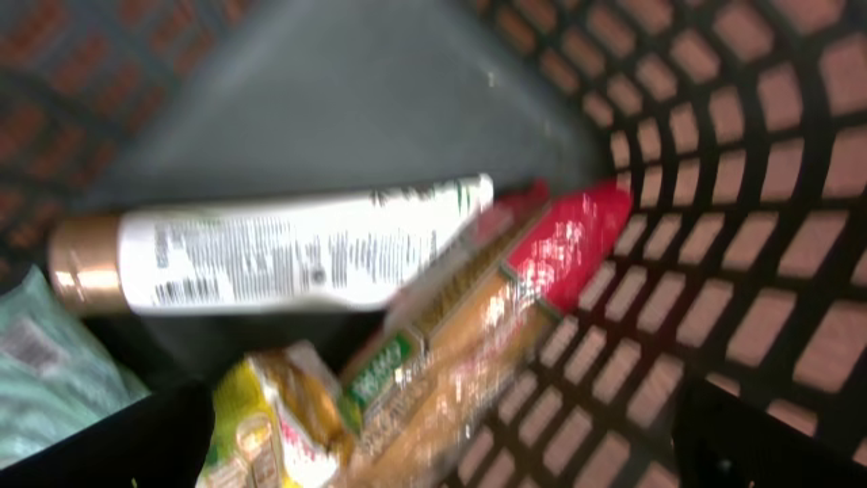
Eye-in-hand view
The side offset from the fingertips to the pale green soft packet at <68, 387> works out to 173 mm left.
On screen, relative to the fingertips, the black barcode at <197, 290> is higher.
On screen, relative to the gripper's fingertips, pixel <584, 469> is lower.
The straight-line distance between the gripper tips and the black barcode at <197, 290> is 155 mm.
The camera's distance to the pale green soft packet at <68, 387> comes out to 206 mm.
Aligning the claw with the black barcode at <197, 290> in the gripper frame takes 110 mm left and 36 mm down.
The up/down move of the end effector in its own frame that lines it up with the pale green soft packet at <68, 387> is 78 mm down.
